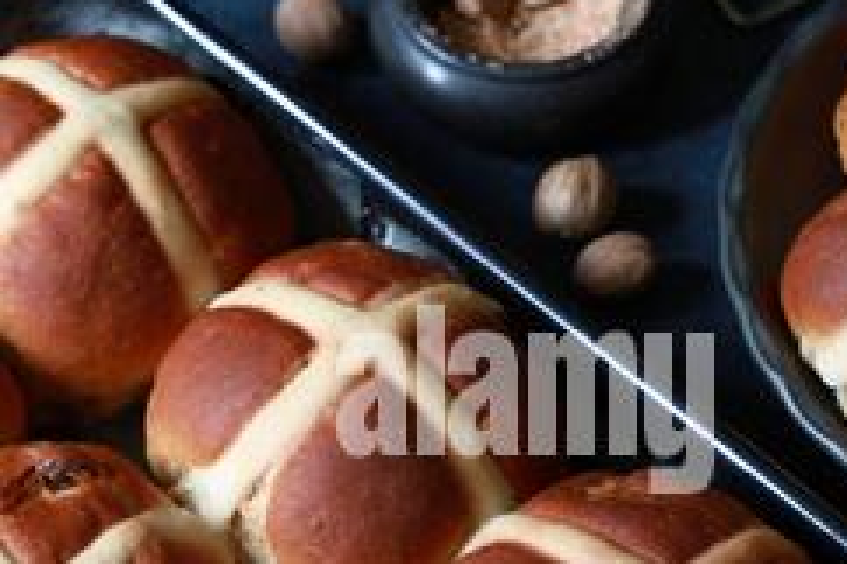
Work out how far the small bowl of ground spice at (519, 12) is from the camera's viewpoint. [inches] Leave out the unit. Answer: 28.9
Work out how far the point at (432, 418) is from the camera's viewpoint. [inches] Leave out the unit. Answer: 24.8
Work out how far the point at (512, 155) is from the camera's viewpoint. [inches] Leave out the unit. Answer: 29.0
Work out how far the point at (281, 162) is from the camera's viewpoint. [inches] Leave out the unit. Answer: 27.3
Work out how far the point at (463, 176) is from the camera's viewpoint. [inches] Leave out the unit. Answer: 28.9
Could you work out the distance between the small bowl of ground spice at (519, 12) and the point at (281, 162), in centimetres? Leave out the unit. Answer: 7.5
